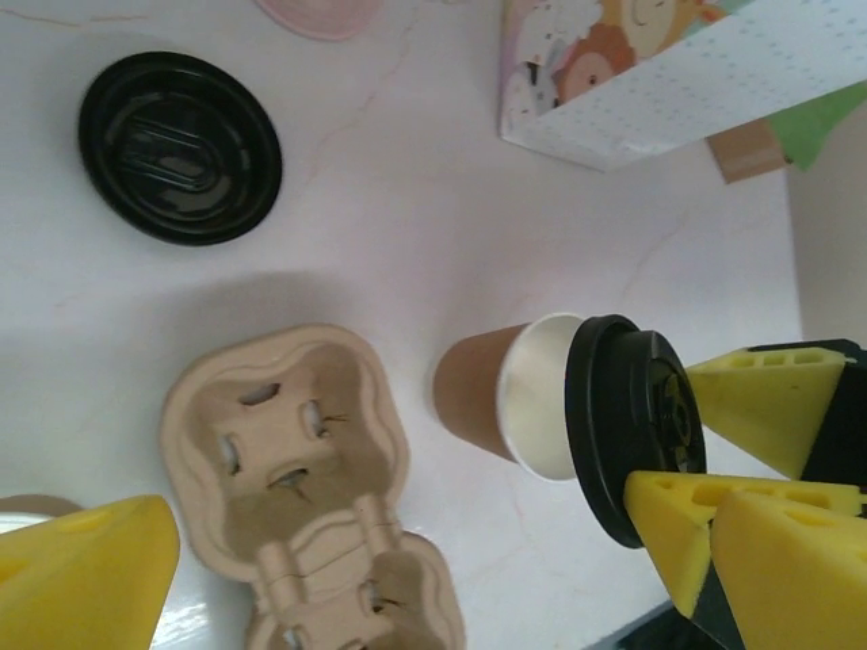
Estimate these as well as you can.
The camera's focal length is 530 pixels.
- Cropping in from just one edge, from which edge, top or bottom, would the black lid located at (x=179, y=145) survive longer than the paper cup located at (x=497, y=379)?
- bottom
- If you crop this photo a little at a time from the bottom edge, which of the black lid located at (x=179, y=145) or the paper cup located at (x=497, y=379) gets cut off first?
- the paper cup
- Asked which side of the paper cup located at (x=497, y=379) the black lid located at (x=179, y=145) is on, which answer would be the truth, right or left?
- left
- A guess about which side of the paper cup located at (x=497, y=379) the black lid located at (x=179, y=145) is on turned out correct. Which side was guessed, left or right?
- left
